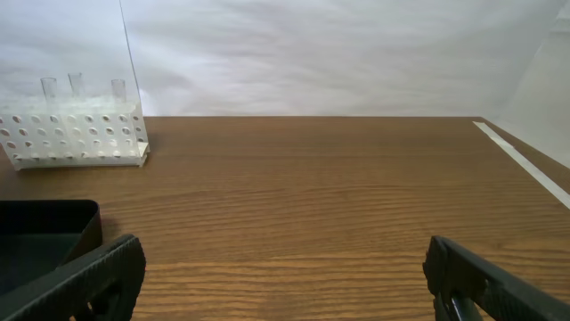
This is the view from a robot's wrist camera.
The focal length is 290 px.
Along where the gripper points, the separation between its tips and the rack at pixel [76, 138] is 0.279 metres.
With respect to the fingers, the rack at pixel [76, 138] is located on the left.
